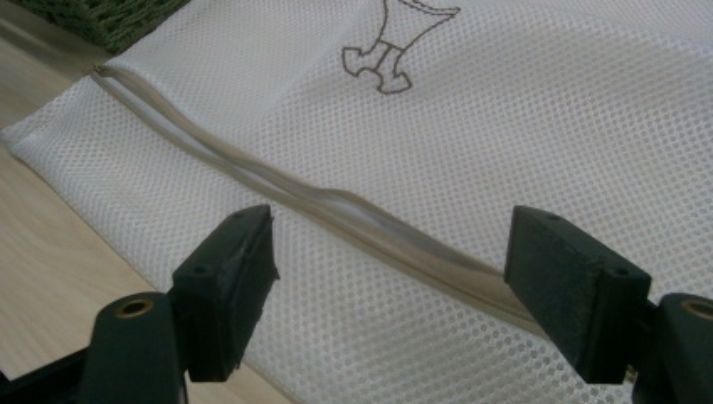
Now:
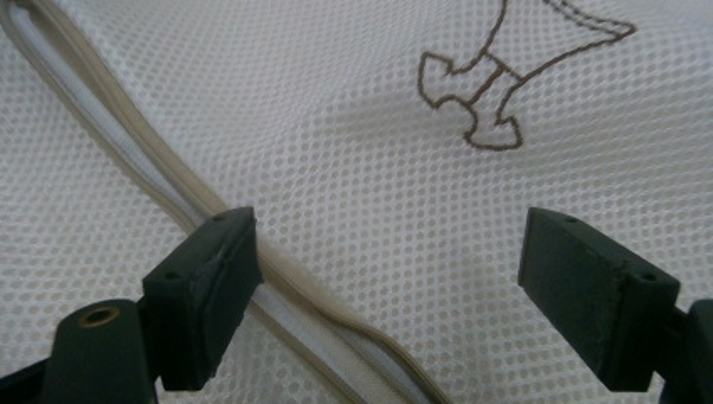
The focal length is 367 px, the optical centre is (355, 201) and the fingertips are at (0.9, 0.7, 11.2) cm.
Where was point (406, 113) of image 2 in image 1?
[339, 83]
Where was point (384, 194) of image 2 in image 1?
[336, 130]
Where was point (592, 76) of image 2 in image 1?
[440, 38]
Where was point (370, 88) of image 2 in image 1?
[316, 73]
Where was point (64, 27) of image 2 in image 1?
[134, 79]
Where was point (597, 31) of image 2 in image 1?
[441, 15]
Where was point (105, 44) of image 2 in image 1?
[158, 83]
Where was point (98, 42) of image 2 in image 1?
[154, 83]
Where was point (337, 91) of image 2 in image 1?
[297, 78]
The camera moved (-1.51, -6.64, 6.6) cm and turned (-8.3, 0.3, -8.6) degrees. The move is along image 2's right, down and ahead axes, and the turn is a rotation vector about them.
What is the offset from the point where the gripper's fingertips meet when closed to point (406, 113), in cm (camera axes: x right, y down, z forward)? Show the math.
Match in image 1: (339, 83)
Lens distortion: small
With the camera's turn undone = (339, 83) rotated by (8.3, -0.3, 8.6) degrees = (359, 20)
Disparity in y = 20 - 113 = -93 px
Pixels from centre = 20 - 201 = -181 px
Depth = (focal length * move down - pixels from centre * move ahead) / disparity = (367 * (-6.64) - (-181) * 6.6) / (-93) = (-2436.88 - (-1194.6)) / (-93) = -1242.28 / (-93) = 13.4 cm
Right of the camera = (x - centre x) * depth / focal length = (406 - 355) * 13.4 / 367 = 1.9 cm
Down from the camera = (y - centre y) * depth / focal length = (113 - 201) * 13.4 / 367 = -3.2 cm
From the fingertips = (right, down, depth) - fingertips = (1.9, -3.2, 13.4) - (0.9, 0.7, 11.2) = (1.0, -3.9, 2.2) cm
Between the fingers? no
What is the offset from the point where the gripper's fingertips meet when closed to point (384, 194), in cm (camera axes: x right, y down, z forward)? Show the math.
Match in image 1: (336, 130)
Lens distortion: small
With the camera's turn undone = (336, 130) rotated by (8.3, -0.3, 8.6) degrees = (349, 71)
Disparity in y = 71 - 194 = -123 px
Pixels from centre = 71 - 201 = -130 px
Depth = (focal length * move down - pixels from centre * move ahead) / disparity = (367 * (-6.64) - (-130) * 6.6) / (-123) = (-2436.88 - (-858)) / (-123) = -1578.88 / (-123) = 12.8 cm
Right of the camera = (x - centre x) * depth / focal length = (384 - 355) * 12.8 / 367 = 1.0 cm
Down from the camera = (y - centre y) * depth / focal length = (194 - 201) * 12.8 / 367 = -0.2 cm
From the fingertips = (right, down, depth) - fingertips = (1.0, -0.2, 12.8) - (0.9, 0.7, 11.2) = (0.1, -0.9, 1.6) cm
Between the fingers? no
